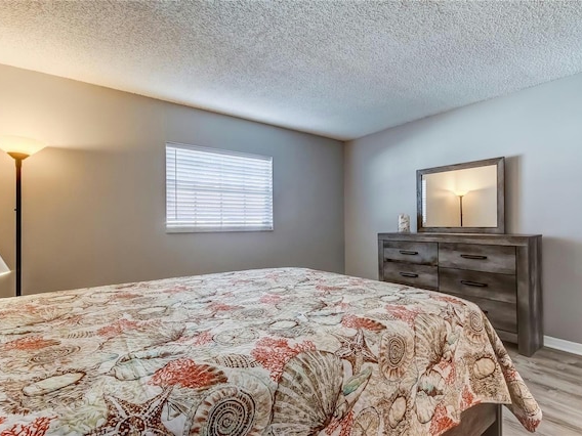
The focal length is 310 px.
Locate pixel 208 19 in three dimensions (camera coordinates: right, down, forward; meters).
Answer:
(-0.51, -1.24, 1.96)

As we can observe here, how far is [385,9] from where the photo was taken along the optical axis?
1842 mm

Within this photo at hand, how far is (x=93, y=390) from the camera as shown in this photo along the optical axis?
68 cm

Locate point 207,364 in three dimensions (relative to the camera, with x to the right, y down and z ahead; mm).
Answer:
(-211, 373, 794)

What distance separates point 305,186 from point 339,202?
0.67m

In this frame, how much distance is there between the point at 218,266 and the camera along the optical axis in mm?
3532

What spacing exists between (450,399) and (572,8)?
2.31 m

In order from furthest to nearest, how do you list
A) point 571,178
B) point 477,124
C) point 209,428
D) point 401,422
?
1. point 477,124
2. point 571,178
3. point 401,422
4. point 209,428

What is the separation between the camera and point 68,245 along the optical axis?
9.09 feet

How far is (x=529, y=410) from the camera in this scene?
4.27 feet

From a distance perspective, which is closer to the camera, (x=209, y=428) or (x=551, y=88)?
(x=209, y=428)

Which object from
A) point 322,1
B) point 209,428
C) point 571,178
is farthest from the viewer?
point 571,178

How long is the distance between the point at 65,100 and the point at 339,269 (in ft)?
12.3

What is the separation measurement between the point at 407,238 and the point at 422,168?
977mm

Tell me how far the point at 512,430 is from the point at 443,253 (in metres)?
1.66

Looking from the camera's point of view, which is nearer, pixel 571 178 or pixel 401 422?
pixel 401 422

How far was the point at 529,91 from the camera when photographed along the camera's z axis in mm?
2879

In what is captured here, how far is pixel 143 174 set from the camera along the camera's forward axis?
123 inches

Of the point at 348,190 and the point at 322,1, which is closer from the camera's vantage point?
the point at 322,1

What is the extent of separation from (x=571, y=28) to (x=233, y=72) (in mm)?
2403

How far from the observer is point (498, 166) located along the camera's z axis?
3.04 meters

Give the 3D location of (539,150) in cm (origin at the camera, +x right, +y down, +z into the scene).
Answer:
(231, -62, 283)

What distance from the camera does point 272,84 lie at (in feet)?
9.33
